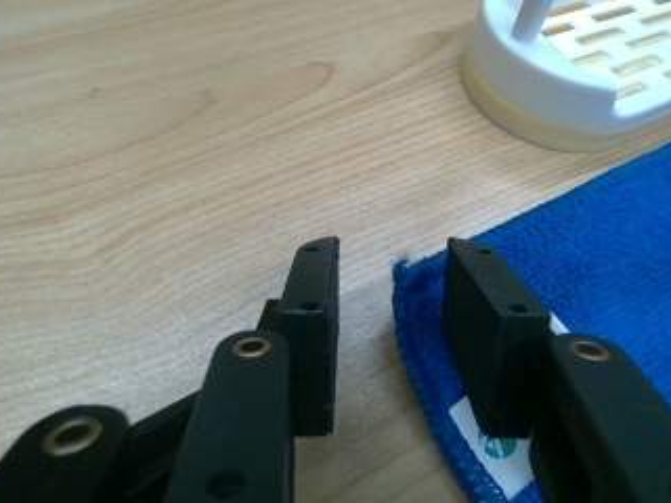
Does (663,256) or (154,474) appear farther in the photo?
(663,256)

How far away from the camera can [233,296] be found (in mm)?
115

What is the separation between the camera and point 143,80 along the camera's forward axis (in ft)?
0.500

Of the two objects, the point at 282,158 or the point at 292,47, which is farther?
the point at 292,47

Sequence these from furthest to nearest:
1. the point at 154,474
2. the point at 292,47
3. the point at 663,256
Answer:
the point at 292,47, the point at 663,256, the point at 154,474

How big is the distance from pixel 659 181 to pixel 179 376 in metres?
0.149

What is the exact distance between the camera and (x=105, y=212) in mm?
125

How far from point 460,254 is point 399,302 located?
0.025 m

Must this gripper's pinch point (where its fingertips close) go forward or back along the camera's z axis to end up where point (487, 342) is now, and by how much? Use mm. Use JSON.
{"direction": "back", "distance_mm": 39}

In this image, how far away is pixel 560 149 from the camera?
0.146 metres

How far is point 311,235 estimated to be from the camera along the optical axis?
12.5 centimetres

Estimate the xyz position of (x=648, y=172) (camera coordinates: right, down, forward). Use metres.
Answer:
(0.099, -0.025, 0.139)

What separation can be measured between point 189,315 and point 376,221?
0.182 ft

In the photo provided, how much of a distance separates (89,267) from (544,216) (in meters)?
0.124

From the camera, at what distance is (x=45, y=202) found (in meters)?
0.126

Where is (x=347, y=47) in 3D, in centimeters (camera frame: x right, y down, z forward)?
(0.4, -7.6, 16.8)

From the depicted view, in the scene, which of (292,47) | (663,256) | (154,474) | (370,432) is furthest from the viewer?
(292,47)

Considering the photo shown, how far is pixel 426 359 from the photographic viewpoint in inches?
4.07

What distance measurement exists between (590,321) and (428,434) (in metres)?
0.043

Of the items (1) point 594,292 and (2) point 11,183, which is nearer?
(1) point 594,292

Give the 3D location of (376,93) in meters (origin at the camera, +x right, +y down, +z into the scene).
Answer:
(0.014, -0.054, 0.156)

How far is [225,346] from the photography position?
0.069 meters

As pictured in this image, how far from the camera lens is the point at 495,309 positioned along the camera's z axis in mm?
72

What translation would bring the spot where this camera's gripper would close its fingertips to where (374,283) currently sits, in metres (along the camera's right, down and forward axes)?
(-0.003, 0.001, 0.005)

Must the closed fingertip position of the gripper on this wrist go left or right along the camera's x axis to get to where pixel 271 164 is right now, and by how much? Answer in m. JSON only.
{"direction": "left", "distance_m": 0.032}

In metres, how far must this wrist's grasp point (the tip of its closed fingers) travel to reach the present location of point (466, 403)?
0.034

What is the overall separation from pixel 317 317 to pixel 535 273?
0.058 metres
